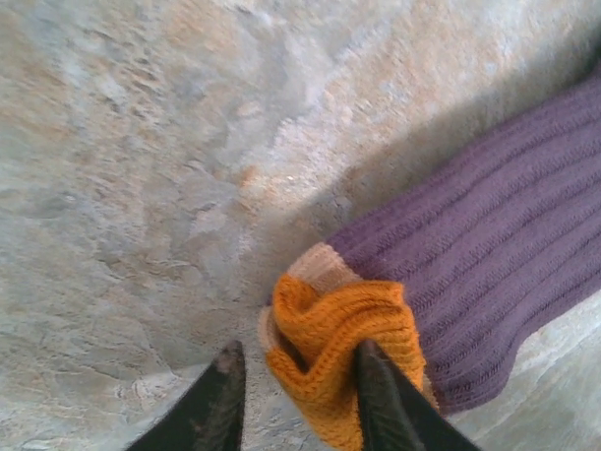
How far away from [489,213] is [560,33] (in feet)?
0.166

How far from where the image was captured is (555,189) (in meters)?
0.112

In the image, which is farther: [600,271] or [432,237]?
[600,271]

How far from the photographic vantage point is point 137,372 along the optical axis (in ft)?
0.301

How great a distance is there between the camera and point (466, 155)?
10.1 cm

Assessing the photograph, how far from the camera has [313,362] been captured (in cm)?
8.8

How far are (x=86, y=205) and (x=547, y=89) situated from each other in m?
0.121

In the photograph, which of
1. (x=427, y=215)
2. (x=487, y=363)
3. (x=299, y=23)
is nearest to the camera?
(x=299, y=23)

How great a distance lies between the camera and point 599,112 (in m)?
0.109

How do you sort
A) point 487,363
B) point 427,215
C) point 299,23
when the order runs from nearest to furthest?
point 299,23 < point 427,215 < point 487,363

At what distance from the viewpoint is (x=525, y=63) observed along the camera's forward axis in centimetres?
10.2

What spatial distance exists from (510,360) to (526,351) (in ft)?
0.147

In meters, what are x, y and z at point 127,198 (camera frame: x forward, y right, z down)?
(0.075, -0.034, -0.005)

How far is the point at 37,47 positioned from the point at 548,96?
12.3 cm

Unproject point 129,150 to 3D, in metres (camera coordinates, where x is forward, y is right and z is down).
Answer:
(0.072, -0.032, -0.014)

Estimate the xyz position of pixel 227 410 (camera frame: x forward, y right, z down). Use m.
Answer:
(0.080, -0.015, 0.038)

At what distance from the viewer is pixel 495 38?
0.310 ft

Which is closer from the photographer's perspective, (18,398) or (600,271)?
(18,398)

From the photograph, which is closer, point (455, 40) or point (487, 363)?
point (455, 40)

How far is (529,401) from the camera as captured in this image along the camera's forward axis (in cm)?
18.8

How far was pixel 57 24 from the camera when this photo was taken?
6.0cm

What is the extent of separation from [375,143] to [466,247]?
0.128 ft

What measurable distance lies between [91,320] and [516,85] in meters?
0.120
